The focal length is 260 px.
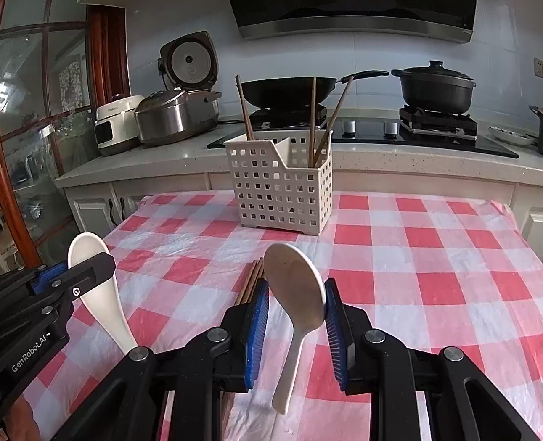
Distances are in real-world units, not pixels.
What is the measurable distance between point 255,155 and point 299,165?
92mm

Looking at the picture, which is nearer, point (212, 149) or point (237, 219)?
point (237, 219)

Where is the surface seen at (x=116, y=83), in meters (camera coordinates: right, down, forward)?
(-0.876, -0.752, 1.107)

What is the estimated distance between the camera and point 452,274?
10.61 inches

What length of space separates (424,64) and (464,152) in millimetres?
616

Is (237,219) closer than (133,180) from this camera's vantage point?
Yes

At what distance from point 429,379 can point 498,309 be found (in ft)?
0.85

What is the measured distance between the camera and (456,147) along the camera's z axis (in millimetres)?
474

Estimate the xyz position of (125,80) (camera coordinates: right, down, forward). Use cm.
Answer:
(-82.6, -77.2, 112.5)

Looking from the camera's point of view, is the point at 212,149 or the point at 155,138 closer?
the point at 212,149

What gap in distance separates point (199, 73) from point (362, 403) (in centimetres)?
117.8

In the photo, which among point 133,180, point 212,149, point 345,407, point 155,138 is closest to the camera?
point 345,407

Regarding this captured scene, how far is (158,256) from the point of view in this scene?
0.40m

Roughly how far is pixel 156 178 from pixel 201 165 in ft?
0.57

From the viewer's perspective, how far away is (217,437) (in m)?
0.04

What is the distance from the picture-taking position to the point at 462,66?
707 millimetres

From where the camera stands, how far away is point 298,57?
0.91 m

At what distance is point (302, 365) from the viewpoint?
0.21m

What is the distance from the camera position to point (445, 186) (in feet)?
1.47

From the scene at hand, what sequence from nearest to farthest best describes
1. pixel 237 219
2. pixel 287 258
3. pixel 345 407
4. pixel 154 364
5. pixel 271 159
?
pixel 154 364 → pixel 287 258 → pixel 345 407 → pixel 271 159 → pixel 237 219

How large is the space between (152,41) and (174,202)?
3.436 ft

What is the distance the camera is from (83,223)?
0.89 metres

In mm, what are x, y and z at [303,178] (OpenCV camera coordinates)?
(44, -59, 354)
